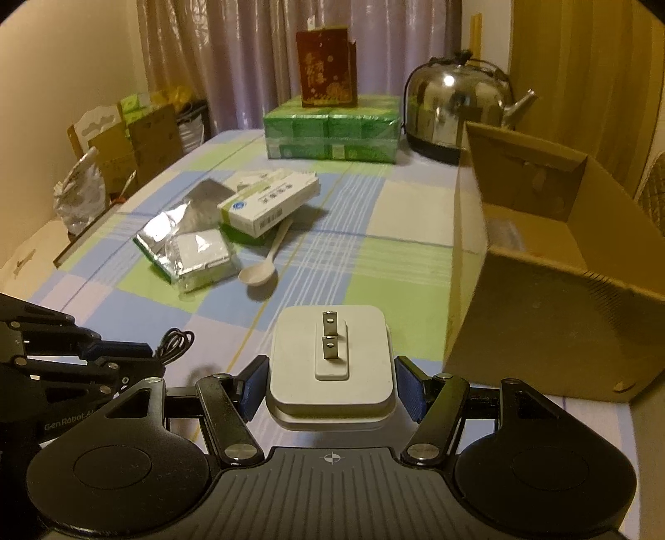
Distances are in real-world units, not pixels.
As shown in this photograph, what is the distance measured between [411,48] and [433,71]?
0.906 meters

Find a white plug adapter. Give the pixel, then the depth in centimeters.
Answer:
[330, 361], 12.1 centimeters

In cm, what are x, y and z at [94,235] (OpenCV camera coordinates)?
(-43.0, -9.3, 43.6)

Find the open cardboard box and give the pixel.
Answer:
[540,258]

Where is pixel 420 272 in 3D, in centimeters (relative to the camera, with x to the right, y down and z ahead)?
(9.8, -1.6, 33.0)

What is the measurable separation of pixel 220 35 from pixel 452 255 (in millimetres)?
1702

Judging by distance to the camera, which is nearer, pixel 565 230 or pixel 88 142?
pixel 565 230

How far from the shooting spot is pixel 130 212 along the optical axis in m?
0.479

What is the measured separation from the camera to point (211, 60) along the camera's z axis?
126.8 centimetres

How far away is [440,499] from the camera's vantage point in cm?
4.2

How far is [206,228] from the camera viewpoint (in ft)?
1.149

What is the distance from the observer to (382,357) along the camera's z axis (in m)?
0.124

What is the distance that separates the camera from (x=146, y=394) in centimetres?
7.5

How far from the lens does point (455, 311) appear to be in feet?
0.771

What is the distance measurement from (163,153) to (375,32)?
113.5 cm

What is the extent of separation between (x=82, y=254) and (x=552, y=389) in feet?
2.122

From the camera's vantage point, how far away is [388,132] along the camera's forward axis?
1.635ft

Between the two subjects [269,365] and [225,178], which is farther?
[225,178]

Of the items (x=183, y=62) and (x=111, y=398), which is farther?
(x=183, y=62)
